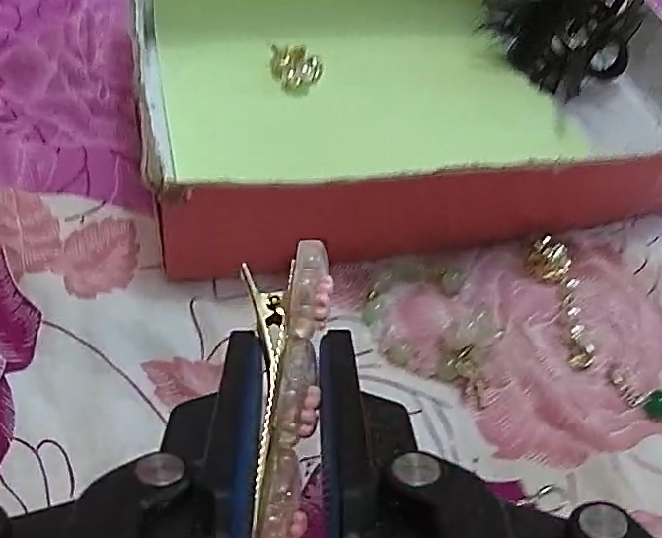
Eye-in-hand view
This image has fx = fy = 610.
Q: what depth is the small gold trinket at 297,66 at
Answer "n/a" if you can't see it.
A: 26.5cm
Q: What's the depth to the gold metal alligator clasp? Answer "n/a" if you can't see it.
A: 11.5cm
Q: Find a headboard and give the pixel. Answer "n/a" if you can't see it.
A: n/a
Q: Where in the image do you see the pale green floor, and how far from the camera (in centimetres)? Answer "n/a" if you can't see it.
A: 428,93, 27.7cm
